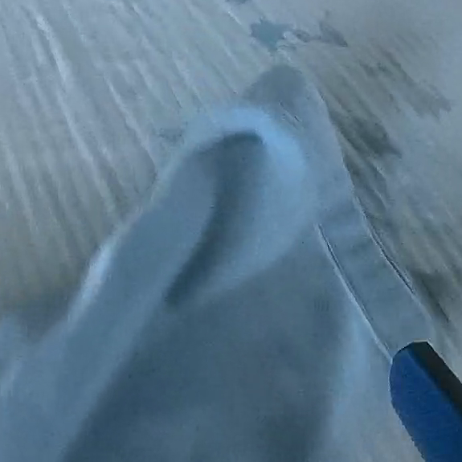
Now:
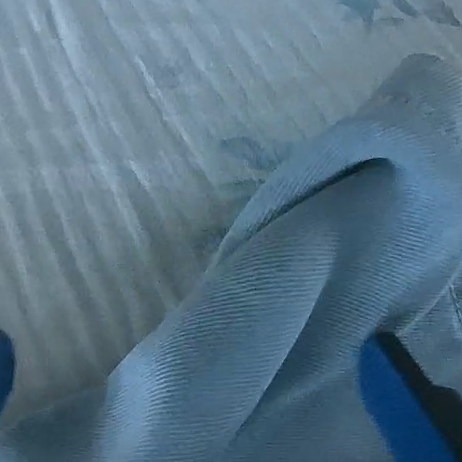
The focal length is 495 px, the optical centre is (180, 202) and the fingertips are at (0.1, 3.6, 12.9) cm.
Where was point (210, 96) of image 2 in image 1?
[155, 105]
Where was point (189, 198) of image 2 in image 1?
[138, 169]
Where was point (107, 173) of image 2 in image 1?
[87, 156]
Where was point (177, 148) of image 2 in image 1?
[132, 138]
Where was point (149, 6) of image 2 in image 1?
[117, 47]
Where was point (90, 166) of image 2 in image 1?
[76, 151]
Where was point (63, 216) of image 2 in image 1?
[59, 183]
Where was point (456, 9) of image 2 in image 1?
[346, 34]
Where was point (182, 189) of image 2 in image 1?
[134, 164]
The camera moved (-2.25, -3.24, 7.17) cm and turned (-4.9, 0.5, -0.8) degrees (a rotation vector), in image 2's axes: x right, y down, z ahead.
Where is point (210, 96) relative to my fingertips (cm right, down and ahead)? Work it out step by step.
Same point in image 1: (155, 105)
Lens distortion: small
Without the rotation = (155, 105) rotated by (4.9, -0.5, 0.8) degrees = (152, 60)
Parallax in x = 152 - 210 = -58 px
Pixels from centre = 152 - 180 = -28 px
Depth = (focal length * move right - pixels from centre * move ahead) / parallax = (495 * (-2.25) - (-28) * 7.17) / (-58) = (-1113.75 - (-200.76)) / (-58) = -912.99 / (-58) = 15.7 cm
Right of the camera = (x - centre x) * depth / focal length = (210 - 180) * 15.7 / 495 = 1.0 cm
Down from the camera = (y - centre y) * depth / focal length = (96 - 202) * 15.7 / 495 = -3.4 cm
Offset = (right, down, depth) - fingertips = (1.0, -3.4, 15.7) - (0.1, 3.6, 12.9) = (0.9, -7.0, 2.8) cm
Would the fingertips close on that exact spot? no
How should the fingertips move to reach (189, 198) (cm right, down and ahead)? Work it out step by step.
Same point in image 1: (138, 169)
Lens distortion: small
Without the rotation = (138, 169) rotated by (4.9, -0.5, 0.8) degrees = (134, 125)
Parallax in y = 125 - 198 = -73 px
Pixels from centre = 125 - 202 = -77 px
Depth = (focal length * move down - pixels from centre * move ahead) / parallax = (495 * (-3.24) - (-77) * 7.17) / (-73) = (-1603.8 - (-552.09)) / (-73) = -1051.71 / (-73) = 14.4 cm
Right of the camera = (x - centre x) * depth / focal length = (189 - 180) * 14.4 / 495 = 0.3 cm
Down from the camera = (y - centre y) * depth / focal length = (198 - 202) * 14.4 / 495 = -0.1 cm
Offset = (right, down, depth) - fingertips = (0.3, -0.1, 14.4) - (0.1, 3.6, 12.9) = (0.2, -3.7, 1.5) cm
Would the fingertips close on that exact spot? no
